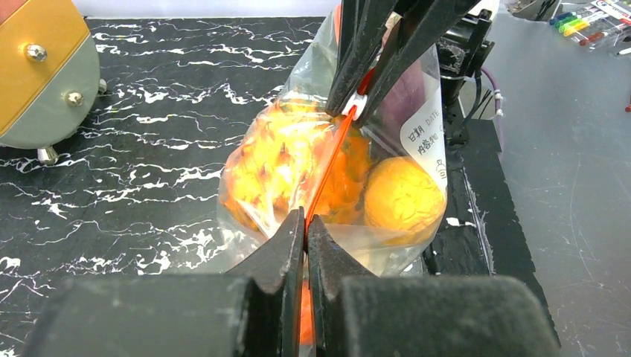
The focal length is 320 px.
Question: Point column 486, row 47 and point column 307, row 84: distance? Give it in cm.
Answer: 34.1 cm

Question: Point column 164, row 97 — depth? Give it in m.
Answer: 0.551 m

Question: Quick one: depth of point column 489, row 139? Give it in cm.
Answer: 48.4 cm

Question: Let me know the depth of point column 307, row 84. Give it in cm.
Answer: 20.3 cm

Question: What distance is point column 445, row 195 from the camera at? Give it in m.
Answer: 0.210 m

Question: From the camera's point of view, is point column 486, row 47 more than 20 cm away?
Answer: yes

